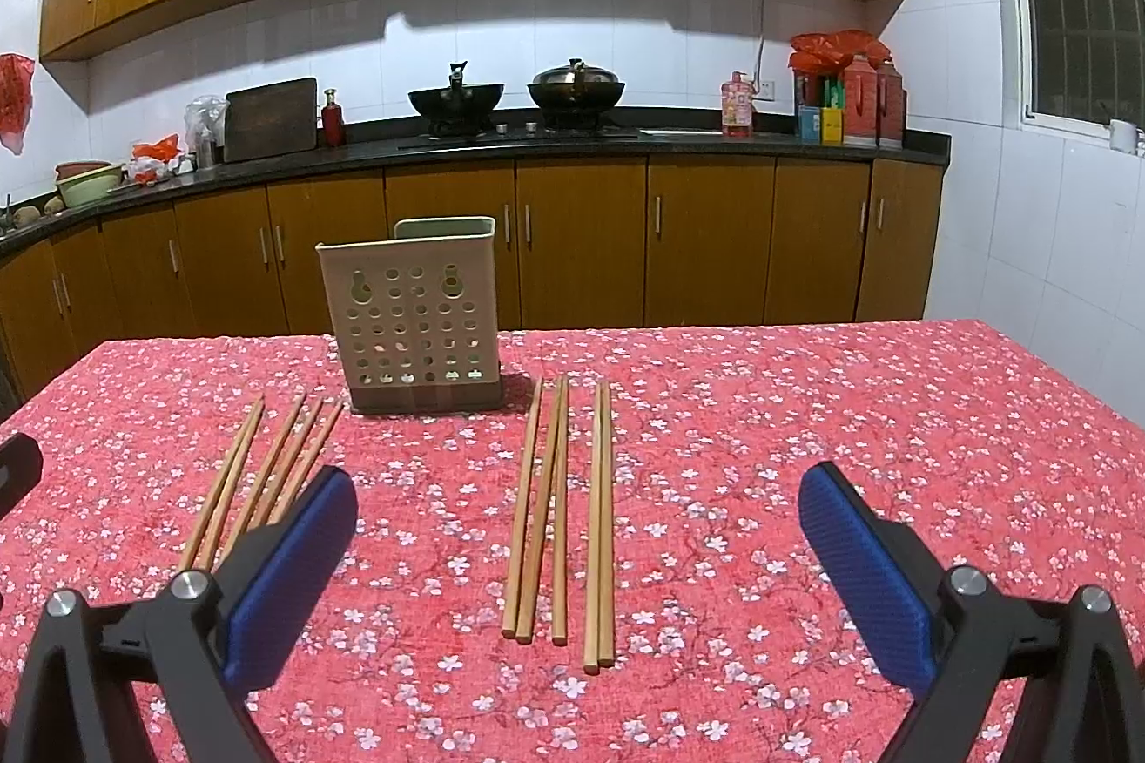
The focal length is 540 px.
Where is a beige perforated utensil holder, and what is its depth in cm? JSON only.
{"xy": [416, 316], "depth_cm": 38.5}
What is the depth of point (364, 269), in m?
0.362
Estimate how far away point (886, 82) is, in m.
1.663
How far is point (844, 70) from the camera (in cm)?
169.8
